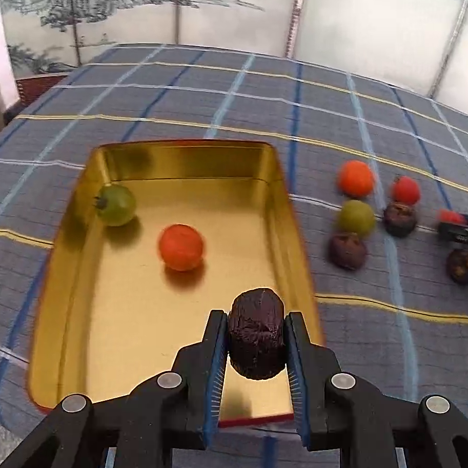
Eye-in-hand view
1. Need the farther of the dark purple fruit at [257, 332] and the green fruit at [117, 204] from the camera. Format: JSON
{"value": "green fruit"}
2. What gripper opening do I need for the dark purple fruit at [257, 332]? Use centimetres. Format: JSON
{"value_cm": 2}
3. What would a ruler say the dark purple fruit at [257, 332] is, lengthwise? Use centimetres. Format: JSON
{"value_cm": 3}
4. Give me the depth of the gold tin tray at [120, 327]. Use centimetres. Format: JSON
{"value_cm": 21}
5. Quick check: width of the orange fruit at [180, 246]? Use centimetres. Format: JSON
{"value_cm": 4}
6. What's the distance from my viewpoint to the orange fruit at [180, 246]? Use centimetres. Format: JSON
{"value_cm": 23}
7. Give me the range from the camera to the checked cloth at [355, 122]. Use centimetres. Format: JSON
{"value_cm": 44}
